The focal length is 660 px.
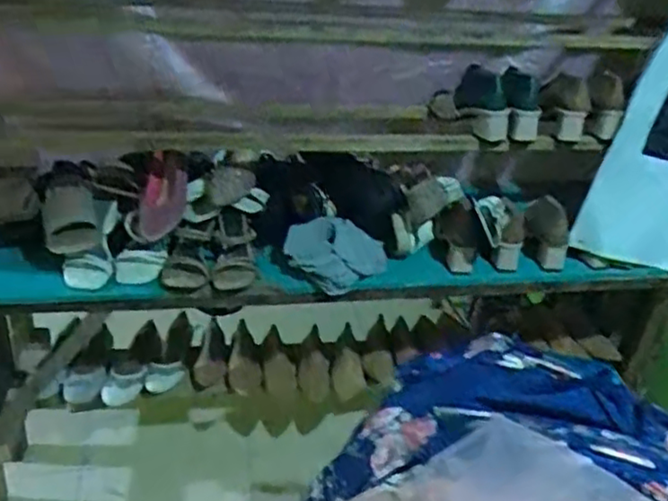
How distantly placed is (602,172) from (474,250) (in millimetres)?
293

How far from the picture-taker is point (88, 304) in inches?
47.68

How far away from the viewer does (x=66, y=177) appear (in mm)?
1256

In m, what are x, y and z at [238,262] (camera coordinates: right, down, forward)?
(-0.185, 0.023, 1.271)

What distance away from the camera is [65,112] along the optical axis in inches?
44.80

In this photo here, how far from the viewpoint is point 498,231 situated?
50.61 inches

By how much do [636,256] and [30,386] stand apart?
133.3 centimetres

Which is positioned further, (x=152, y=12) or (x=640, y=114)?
(x=640, y=114)

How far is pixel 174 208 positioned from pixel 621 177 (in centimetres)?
87.6

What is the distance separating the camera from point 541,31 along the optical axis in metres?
1.394

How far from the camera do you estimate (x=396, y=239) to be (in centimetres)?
134.2

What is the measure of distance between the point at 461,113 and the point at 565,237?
1.065 feet

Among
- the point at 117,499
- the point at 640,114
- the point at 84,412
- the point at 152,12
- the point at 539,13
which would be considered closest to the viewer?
the point at 152,12

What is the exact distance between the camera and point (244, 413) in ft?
5.893

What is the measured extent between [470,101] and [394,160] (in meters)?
0.231

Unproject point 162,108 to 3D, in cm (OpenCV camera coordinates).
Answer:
(-33.2, -27.5, 126.6)

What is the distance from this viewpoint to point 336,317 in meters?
1.685

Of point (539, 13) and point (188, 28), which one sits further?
point (539, 13)

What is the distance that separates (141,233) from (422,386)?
0.607 meters

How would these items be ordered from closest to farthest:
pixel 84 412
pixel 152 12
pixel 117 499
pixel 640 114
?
pixel 152 12 < pixel 640 114 < pixel 117 499 < pixel 84 412

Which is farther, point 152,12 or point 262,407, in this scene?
point 262,407

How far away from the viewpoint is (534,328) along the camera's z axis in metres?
1.911

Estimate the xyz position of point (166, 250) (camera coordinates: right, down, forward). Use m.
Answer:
(-0.318, 0.001, 1.247)
